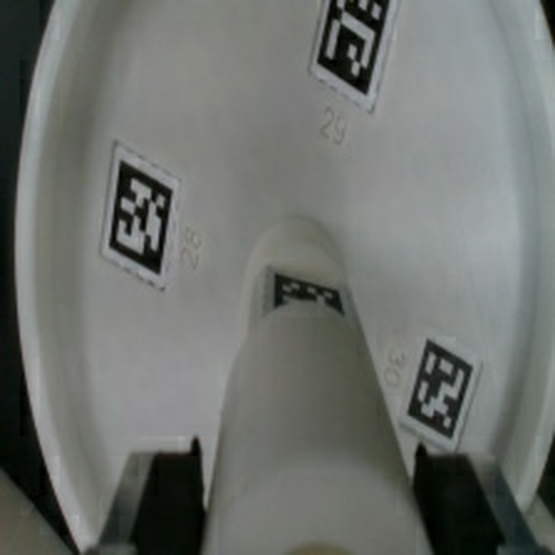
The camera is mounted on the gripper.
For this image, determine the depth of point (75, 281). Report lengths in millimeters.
154

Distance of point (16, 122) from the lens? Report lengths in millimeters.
149

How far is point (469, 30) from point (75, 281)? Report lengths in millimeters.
157

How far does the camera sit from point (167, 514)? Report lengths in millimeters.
75

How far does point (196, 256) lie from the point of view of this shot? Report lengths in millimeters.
154

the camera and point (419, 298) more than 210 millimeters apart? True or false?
false

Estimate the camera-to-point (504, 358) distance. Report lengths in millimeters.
159

